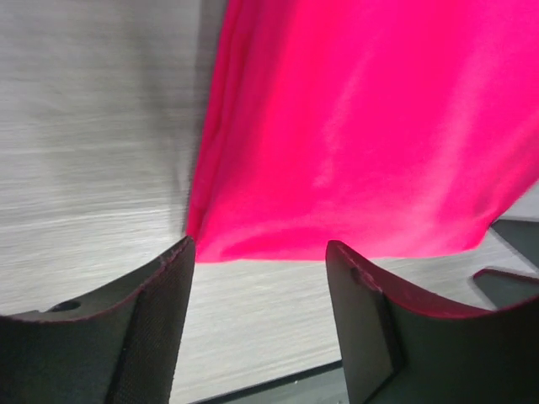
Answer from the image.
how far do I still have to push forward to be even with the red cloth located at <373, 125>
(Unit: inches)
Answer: 1.9 inches
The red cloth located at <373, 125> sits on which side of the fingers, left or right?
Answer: Right
